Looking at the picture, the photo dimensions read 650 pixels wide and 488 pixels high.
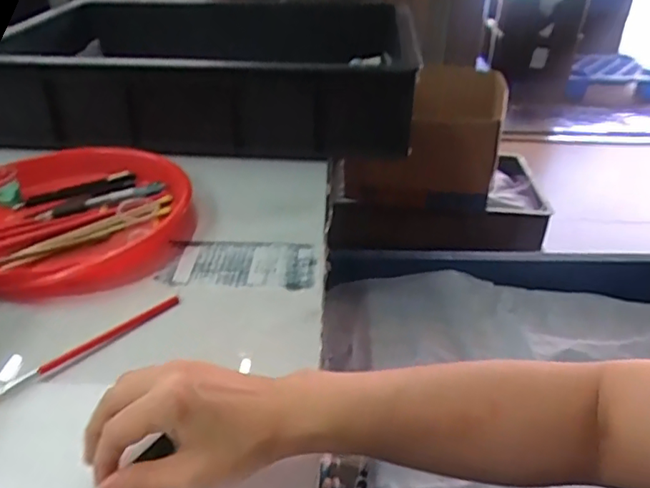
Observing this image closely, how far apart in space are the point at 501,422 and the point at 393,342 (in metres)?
0.423

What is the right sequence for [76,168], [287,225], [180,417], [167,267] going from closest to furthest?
[180,417]
[167,267]
[287,225]
[76,168]

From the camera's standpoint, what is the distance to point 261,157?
29.51 inches

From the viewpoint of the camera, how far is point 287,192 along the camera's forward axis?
2.173 ft

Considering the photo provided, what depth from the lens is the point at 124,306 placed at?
48.7 centimetres

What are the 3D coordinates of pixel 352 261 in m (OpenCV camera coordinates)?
(0.041, 0.026, 0.832)

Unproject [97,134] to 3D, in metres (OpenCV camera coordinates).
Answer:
(-0.299, -0.144, 0.725)

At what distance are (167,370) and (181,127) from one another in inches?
19.71

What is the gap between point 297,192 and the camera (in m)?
0.658

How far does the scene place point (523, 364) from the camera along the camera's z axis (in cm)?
34.8

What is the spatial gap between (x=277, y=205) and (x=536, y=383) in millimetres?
376

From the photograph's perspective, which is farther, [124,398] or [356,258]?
[356,258]

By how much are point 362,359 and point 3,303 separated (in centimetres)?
42.4

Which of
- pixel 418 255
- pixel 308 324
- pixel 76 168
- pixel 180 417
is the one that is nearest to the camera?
pixel 180 417

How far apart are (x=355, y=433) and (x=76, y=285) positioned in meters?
0.300

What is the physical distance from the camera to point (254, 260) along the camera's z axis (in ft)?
1.770

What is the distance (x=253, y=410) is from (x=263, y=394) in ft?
0.040

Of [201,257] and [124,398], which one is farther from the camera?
[201,257]

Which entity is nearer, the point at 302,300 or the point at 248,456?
the point at 248,456

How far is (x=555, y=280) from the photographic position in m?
0.828

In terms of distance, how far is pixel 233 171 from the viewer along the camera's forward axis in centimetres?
70.2

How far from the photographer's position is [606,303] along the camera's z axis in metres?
0.844

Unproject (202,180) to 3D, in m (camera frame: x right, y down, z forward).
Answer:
(-0.149, -0.077, 0.677)
